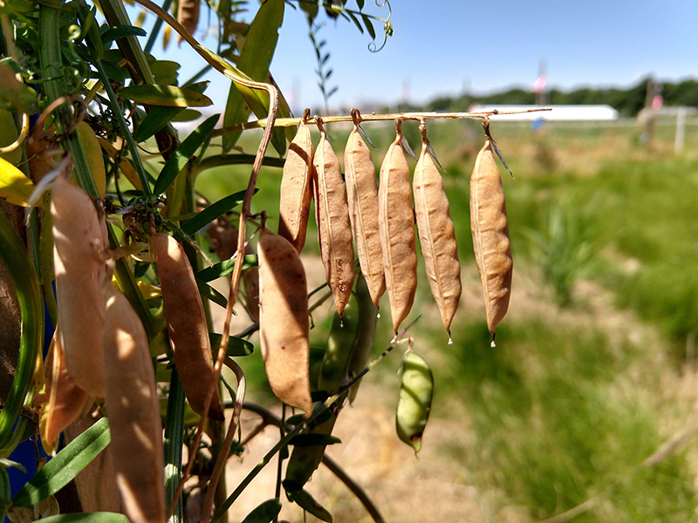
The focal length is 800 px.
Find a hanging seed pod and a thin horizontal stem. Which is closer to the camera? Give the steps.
Hanging seed pod: pixel (78, 282), depth ~ 10.4 cm
Thin horizontal stem: pixel (373, 118), depth ~ 12.5 cm
Comparison: 10.4 < 12.5
Answer: hanging seed pod
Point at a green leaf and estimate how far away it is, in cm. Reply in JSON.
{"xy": [65, 465], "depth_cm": 12.7}
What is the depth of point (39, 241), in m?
0.136
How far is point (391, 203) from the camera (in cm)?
12.2
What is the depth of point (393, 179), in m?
0.123
